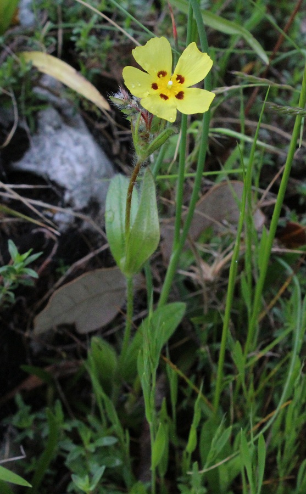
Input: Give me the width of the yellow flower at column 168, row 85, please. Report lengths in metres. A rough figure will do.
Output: 0.02 meters
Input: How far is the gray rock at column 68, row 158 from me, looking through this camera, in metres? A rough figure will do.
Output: 0.19 meters
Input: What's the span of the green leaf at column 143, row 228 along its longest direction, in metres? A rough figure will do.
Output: 0.02 meters
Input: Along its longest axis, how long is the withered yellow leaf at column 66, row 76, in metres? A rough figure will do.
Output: 0.03 meters
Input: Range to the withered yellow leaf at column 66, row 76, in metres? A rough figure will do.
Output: 0.19 meters
